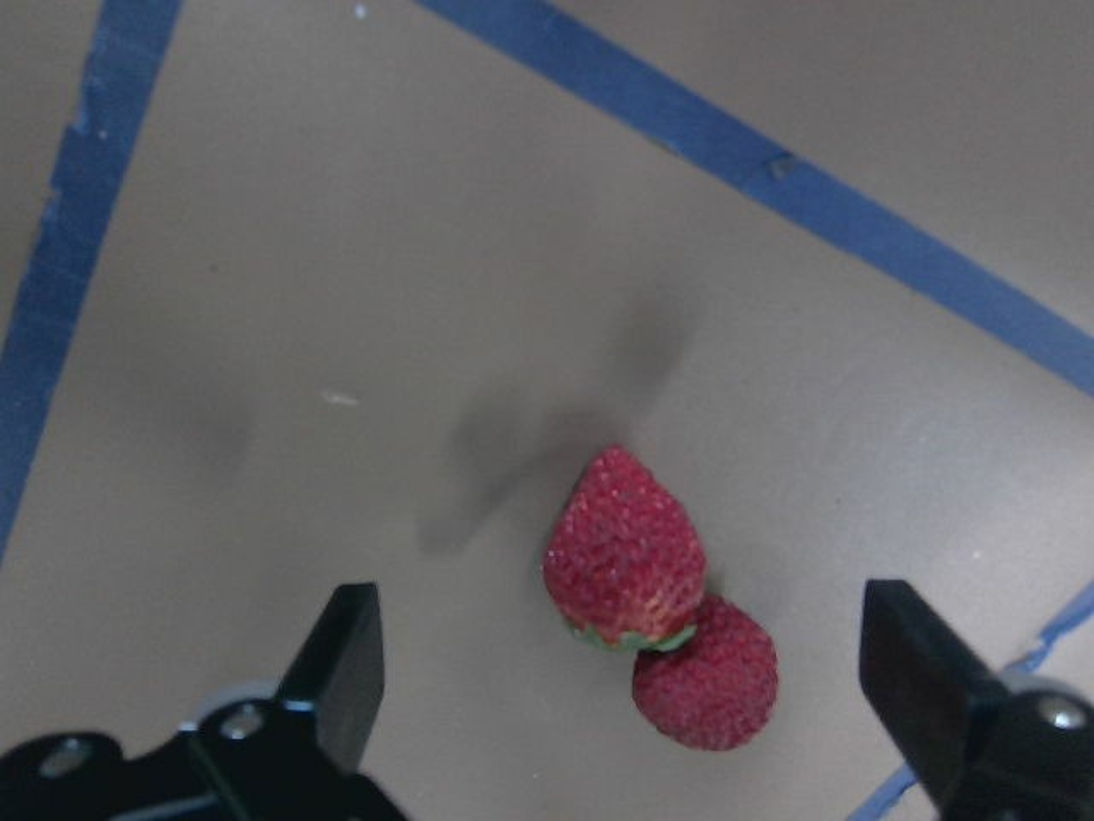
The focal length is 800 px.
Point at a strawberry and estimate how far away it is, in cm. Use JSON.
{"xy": [624, 563], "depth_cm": 14.7}
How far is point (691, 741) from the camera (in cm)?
16.4
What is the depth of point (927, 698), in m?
0.117
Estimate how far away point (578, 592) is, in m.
0.151
